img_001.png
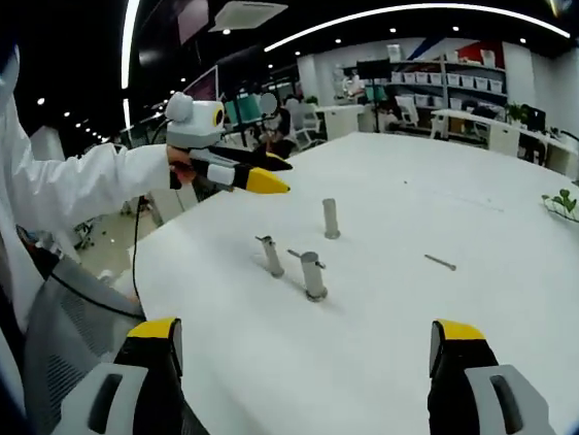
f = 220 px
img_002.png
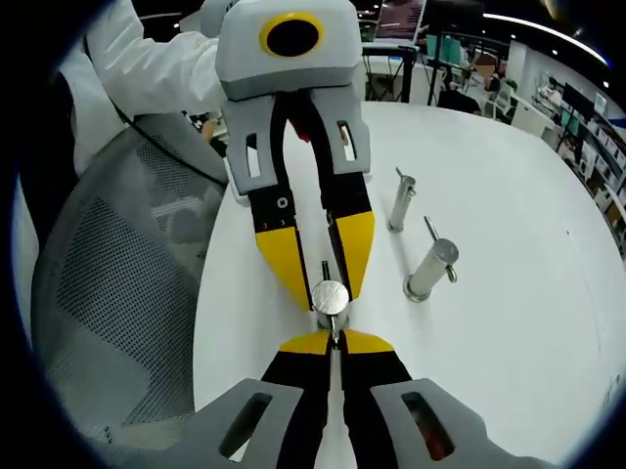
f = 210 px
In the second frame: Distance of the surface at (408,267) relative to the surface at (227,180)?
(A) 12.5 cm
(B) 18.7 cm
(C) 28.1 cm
C

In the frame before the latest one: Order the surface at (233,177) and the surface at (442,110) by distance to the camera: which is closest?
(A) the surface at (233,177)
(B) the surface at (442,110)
A

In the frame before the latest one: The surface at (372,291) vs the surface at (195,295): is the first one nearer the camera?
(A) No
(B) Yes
B

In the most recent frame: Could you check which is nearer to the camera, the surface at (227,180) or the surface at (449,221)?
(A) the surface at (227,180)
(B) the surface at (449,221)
B

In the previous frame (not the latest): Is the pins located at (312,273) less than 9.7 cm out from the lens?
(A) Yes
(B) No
B

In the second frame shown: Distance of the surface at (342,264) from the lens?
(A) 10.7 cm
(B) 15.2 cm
A

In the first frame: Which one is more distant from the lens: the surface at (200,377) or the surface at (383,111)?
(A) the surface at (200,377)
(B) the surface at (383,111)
B

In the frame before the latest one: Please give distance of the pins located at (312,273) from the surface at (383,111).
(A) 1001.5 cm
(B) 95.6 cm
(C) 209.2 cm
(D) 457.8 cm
D

